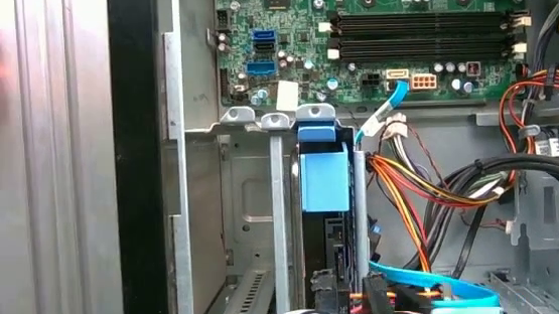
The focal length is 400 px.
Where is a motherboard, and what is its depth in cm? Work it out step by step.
Location: (340, 3)
Edges: (217, 3), (524, 3)
Span in pixels = 524 − 217 = 307 px
Physical span ≈ 24.3 cm
Distance = focal length × physical span ÷ span in pixels = 400 × 24.3 ÷ 307 = 31.7 cm
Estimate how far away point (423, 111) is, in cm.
32.6
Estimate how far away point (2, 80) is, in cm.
33.1
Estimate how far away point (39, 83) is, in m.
0.33
